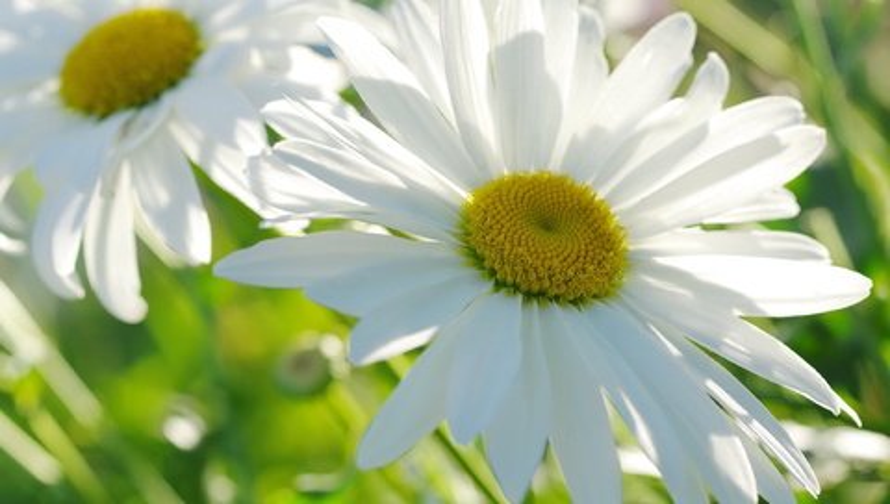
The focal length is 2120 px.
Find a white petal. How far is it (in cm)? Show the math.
Position in the image: (319, 258)
Endpoints: (214, 269), (453, 252)
Span in pixels = √((453 − 214)² + (269 − 252)²) = 240 px
Actual span ≈ 2.8 cm
Distance from the camera = focal length × actual span ÷ span in pixels = 2120 × 2.8 ÷ 240 = 24.7 cm
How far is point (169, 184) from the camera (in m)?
0.29
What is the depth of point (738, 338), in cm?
26.1
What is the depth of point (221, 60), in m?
0.30
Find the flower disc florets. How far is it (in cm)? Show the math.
Position in the image: (546, 238)
Endpoints: (464, 206), (625, 267)
Span in pixels = √((625 − 464)² + (267 − 206)²) = 172 px
Actual span ≈ 2.2 cm
Distance from the camera = focal length × actual span ÷ span in pixels = 2120 × 2.2 ÷ 172 = 27.1 cm
